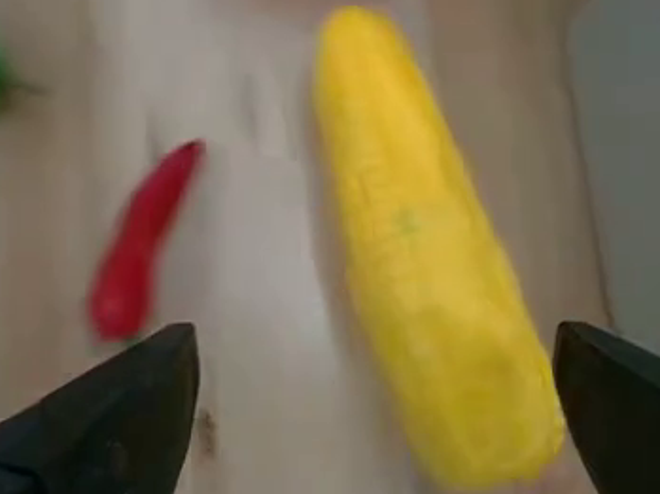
<question>Estimate the offset from the camera to the yellow corn cob in cm, expressed along x right, y down, z forward.</question>
<answer>(2.4, -0.1, 13.6)</answer>
<question>quick one: x, y, z of the small red chili from the camera in cm? axes x right, y down, z forward.</question>
<answer>(-4.4, -0.3, 15.1)</answer>
